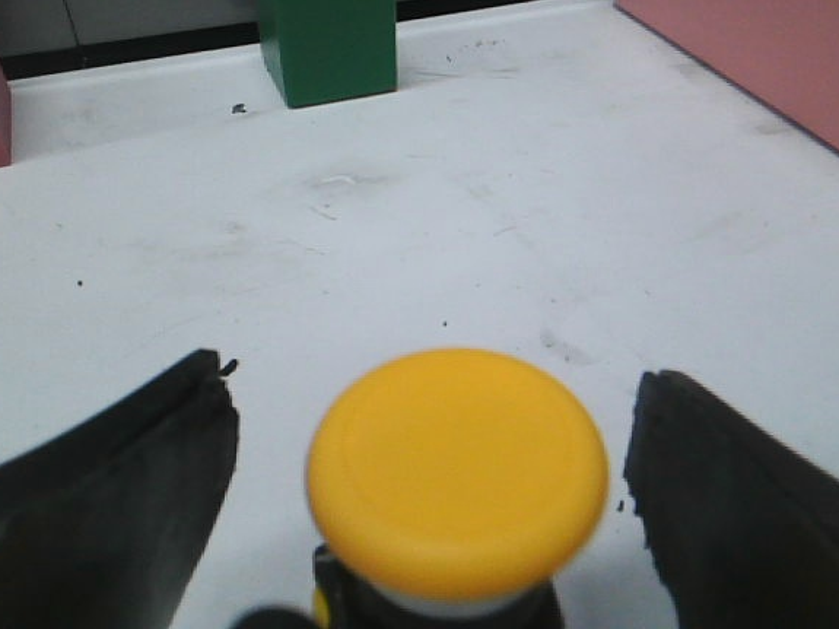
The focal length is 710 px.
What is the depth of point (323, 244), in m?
0.235
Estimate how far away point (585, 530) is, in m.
0.090
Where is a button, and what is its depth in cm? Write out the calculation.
Pixel: (457, 476)
Opposite edges: (307, 475), (607, 475)
Size in the image = 607 - 307 = 300 px
Real size ~ 4.0 cm
Distance = focal length * real size / size in the image = 710 * 4.0 / 300 = 9.5 cm
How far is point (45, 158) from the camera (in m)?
0.265
